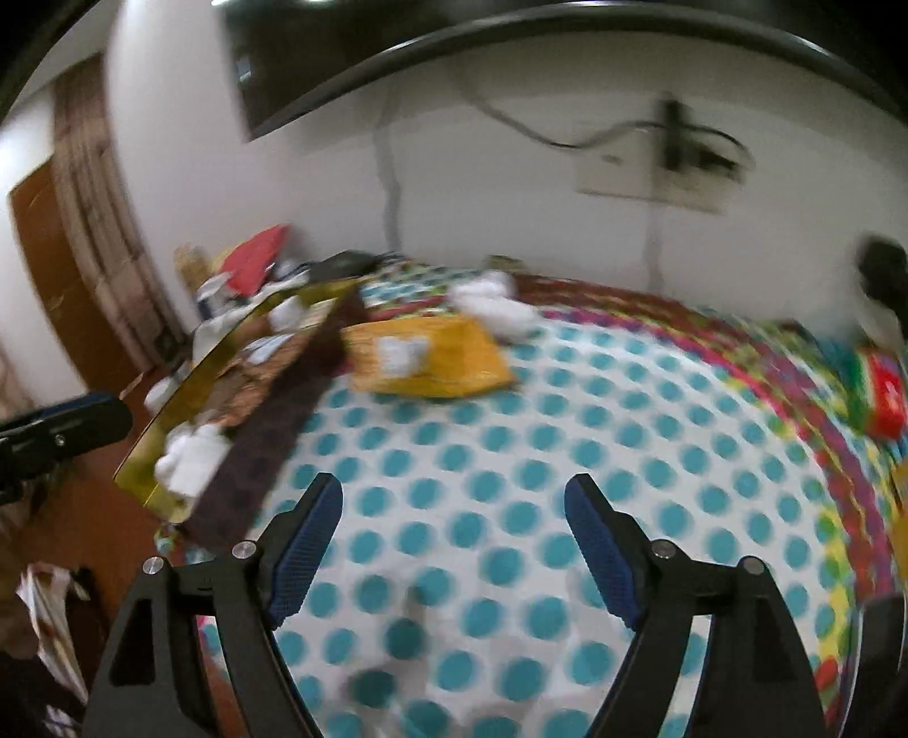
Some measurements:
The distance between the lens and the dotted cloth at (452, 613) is 16 centimeters.
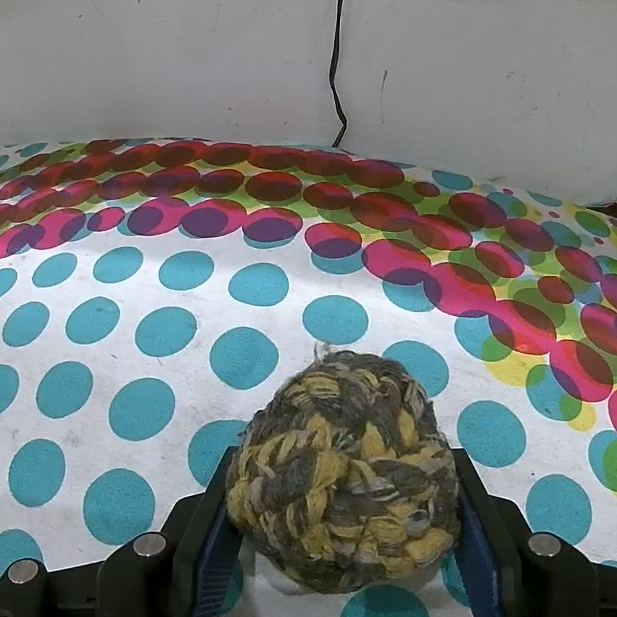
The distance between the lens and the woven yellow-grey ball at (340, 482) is 8 centimeters.
